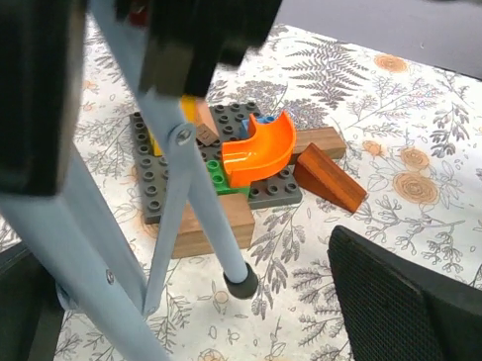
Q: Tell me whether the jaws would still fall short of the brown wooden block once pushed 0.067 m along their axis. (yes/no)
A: Yes.
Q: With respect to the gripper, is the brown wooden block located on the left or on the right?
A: Right.
